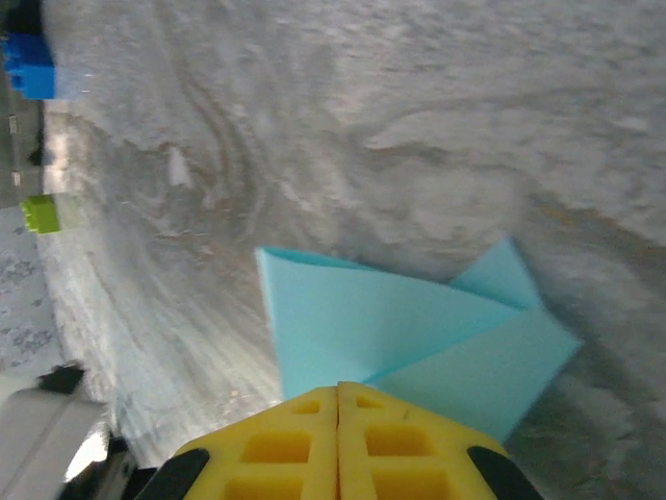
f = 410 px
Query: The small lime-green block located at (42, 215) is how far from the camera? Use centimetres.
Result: 40.1 centimeters
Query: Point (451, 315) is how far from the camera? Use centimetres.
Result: 8.5 centimeters
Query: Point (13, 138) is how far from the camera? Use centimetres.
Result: 36.4 centimeters
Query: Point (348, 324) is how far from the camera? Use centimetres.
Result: 10.4 centimeters
